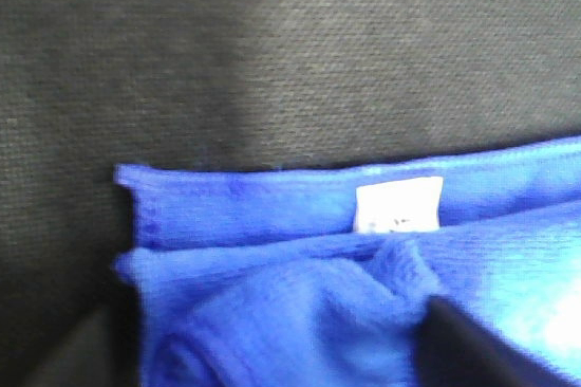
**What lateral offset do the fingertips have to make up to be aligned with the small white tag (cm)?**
right: 3.6

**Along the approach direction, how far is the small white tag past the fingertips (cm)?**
2.2

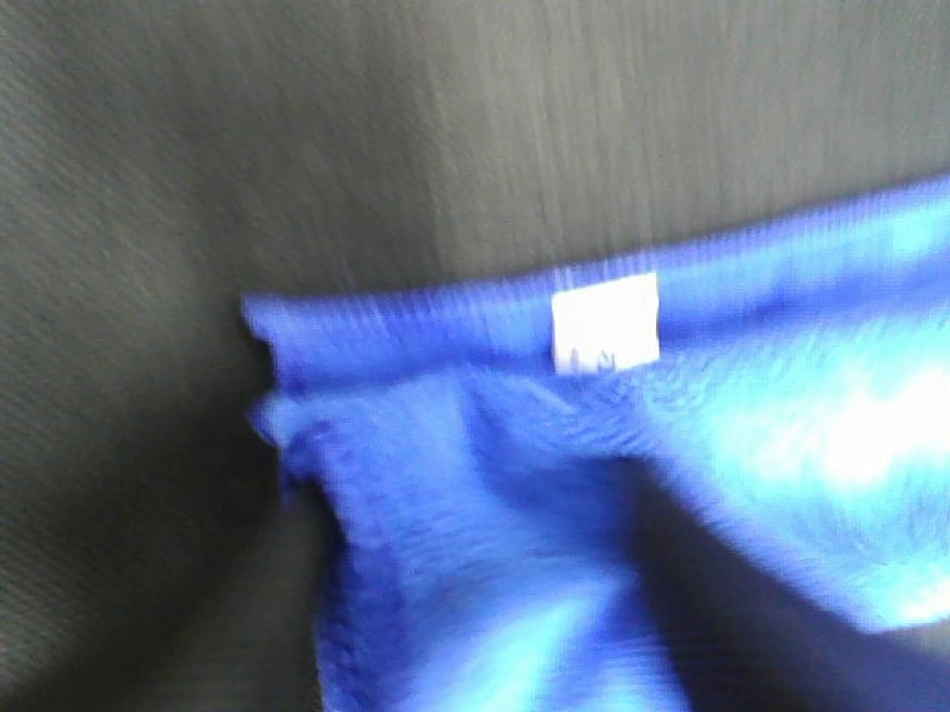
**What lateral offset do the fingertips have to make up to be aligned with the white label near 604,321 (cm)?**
right: 2.8

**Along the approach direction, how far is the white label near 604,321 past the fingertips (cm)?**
3.7

